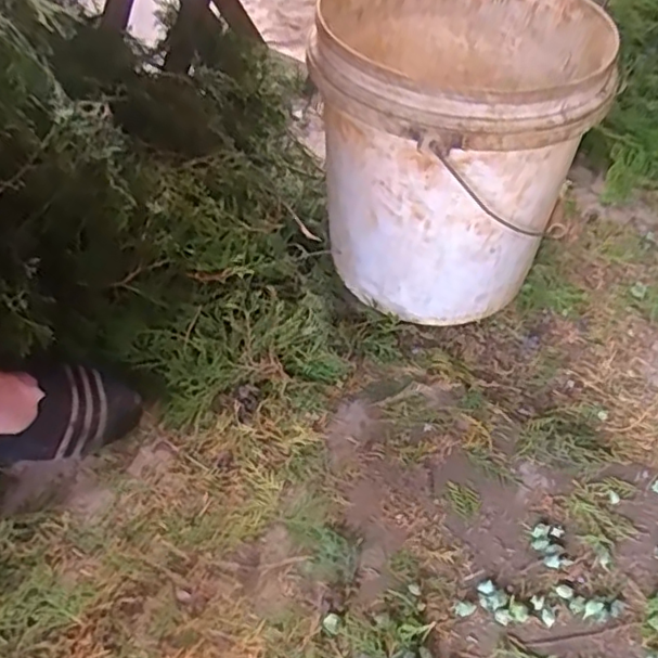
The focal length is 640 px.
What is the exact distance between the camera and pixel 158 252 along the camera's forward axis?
0.619 m

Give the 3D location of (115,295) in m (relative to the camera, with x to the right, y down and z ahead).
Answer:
(-0.194, -0.029, 0.609)

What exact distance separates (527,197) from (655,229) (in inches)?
12.59

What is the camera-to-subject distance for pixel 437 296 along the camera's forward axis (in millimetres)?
636

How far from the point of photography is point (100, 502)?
52.7cm

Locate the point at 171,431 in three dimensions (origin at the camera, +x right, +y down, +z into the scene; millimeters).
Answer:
(-138, 92, 573)

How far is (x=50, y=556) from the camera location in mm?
493

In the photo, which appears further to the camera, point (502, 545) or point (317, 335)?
point (317, 335)

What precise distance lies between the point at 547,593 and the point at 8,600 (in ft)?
1.299

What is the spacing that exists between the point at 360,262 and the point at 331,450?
0.205 meters

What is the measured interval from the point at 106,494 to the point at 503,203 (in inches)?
16.38

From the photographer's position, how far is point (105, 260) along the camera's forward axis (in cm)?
60.2

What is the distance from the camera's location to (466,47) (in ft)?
2.259

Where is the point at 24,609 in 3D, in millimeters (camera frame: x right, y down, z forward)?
(-218, 202, 462)

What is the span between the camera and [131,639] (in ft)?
1.473

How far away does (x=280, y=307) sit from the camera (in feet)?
2.072

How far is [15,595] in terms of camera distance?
46.9cm

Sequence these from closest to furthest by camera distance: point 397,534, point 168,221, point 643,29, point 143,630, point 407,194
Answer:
point 143,630 < point 397,534 < point 407,194 < point 168,221 < point 643,29

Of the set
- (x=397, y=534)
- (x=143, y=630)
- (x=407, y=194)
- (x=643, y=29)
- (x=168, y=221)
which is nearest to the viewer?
(x=143, y=630)

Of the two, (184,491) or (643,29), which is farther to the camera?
(643,29)

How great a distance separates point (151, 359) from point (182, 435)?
3.22 inches

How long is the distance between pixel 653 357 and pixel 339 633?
0.427 meters
